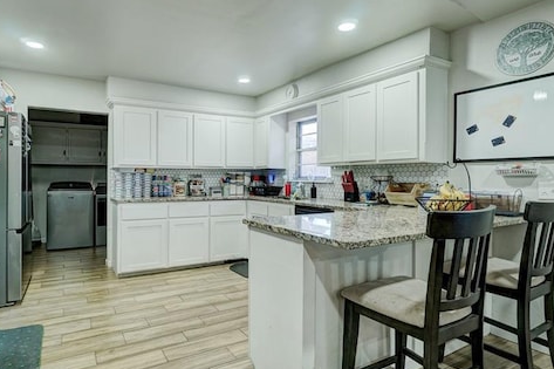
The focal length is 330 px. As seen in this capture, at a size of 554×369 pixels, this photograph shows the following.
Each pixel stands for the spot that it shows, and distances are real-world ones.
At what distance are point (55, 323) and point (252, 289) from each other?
5.86 ft

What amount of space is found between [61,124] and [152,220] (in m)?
3.38

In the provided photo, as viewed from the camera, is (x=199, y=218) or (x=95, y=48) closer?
(x=95, y=48)

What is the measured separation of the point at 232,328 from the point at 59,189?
4.51 metres

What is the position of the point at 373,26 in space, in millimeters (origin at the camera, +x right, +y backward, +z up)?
(777, -2849, 1304)

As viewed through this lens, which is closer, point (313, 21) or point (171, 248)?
point (313, 21)

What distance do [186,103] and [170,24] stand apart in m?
1.79

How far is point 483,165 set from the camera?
281cm

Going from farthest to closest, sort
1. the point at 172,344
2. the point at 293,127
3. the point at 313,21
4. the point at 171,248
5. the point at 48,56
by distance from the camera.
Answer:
the point at 293,127 > the point at 171,248 > the point at 48,56 > the point at 313,21 > the point at 172,344

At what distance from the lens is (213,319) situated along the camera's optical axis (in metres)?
2.73

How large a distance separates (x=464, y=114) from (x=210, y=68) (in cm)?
256

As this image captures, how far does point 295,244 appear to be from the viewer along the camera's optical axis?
64.0 inches

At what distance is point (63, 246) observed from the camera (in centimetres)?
519

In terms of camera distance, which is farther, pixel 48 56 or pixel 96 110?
pixel 96 110

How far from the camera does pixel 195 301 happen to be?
310cm

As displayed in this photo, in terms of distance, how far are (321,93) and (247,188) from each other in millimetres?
1916

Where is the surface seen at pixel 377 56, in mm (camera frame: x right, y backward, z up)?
(940, -3289, 1214)

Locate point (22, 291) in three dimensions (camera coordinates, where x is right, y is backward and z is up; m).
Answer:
(-2.50, -3.05, -1.05)

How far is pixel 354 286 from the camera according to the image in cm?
168

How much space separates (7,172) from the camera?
279cm

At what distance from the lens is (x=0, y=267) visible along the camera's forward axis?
2.78 metres

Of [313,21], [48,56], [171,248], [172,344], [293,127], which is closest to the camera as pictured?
[172,344]

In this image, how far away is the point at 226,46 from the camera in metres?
3.17
